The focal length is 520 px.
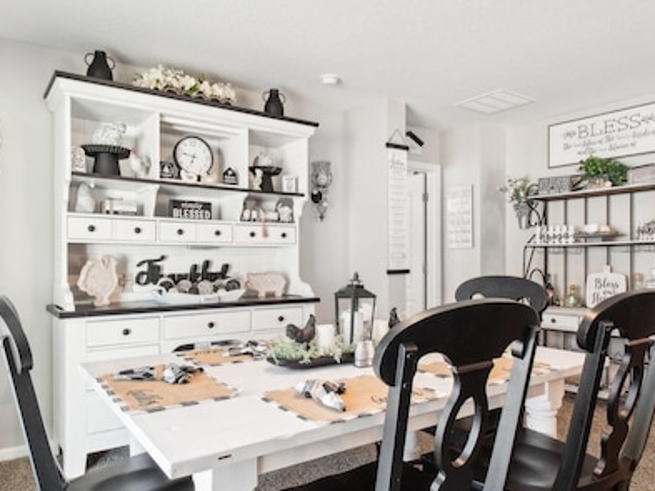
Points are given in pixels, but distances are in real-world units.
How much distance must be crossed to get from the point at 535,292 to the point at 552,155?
277 cm

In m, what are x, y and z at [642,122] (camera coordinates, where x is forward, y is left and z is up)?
(4.15, -2.42, 0.94)

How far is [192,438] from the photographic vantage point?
1.16 meters

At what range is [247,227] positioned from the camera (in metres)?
3.52

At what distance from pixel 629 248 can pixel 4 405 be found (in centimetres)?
457

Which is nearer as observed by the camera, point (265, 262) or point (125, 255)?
point (125, 255)

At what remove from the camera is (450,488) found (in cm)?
118

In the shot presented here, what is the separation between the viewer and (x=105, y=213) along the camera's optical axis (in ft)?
9.86

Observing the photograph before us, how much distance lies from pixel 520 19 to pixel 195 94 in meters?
1.89

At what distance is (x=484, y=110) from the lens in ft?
14.5

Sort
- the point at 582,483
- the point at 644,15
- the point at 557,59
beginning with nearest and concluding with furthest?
the point at 582,483, the point at 644,15, the point at 557,59

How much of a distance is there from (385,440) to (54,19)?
2745mm

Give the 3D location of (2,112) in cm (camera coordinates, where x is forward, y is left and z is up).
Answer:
(291, 184, 75)

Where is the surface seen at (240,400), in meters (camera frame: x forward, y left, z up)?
(1.46, 0.25, -0.44)

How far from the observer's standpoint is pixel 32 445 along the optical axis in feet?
3.86

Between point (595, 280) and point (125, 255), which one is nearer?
point (125, 255)

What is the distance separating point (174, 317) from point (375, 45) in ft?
6.48

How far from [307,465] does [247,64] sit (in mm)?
2463

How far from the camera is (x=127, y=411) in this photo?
1.33 metres

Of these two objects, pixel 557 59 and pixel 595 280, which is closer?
pixel 557 59

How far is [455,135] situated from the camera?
5.04 metres

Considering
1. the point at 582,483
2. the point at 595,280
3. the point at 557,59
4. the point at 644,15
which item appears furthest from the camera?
the point at 595,280

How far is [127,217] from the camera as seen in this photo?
303 cm
